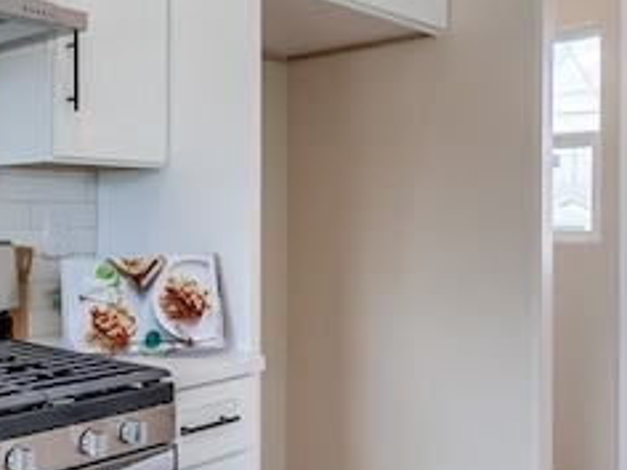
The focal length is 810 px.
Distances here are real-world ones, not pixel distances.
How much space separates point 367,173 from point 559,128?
1.07 m

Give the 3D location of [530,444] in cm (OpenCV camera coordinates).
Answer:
(63, 64, 267)

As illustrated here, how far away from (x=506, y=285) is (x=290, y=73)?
1.15m

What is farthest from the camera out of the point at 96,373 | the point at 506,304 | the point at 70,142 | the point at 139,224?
the point at 506,304

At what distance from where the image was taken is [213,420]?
1882mm

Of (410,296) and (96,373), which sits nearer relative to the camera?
(96,373)

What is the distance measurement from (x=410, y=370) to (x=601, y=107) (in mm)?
1405

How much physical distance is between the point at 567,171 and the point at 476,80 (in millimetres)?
1045

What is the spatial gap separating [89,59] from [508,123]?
53.5 inches

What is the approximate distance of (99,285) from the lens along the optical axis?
6.61ft

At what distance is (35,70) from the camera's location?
6.31ft

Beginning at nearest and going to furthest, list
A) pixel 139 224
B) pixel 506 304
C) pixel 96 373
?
pixel 96 373
pixel 139 224
pixel 506 304

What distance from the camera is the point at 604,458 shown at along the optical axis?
3.55 metres

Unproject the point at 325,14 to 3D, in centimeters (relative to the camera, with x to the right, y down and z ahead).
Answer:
(2, -67, 252)

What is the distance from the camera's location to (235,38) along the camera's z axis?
208cm

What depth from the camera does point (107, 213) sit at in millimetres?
2360

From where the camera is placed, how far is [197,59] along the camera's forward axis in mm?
2143

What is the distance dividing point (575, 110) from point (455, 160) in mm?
1056

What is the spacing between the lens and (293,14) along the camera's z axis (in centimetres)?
250

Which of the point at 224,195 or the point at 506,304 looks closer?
the point at 224,195

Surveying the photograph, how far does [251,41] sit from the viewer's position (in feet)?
6.76

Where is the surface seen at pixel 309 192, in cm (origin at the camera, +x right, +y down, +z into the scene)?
(-4, -16, 317)
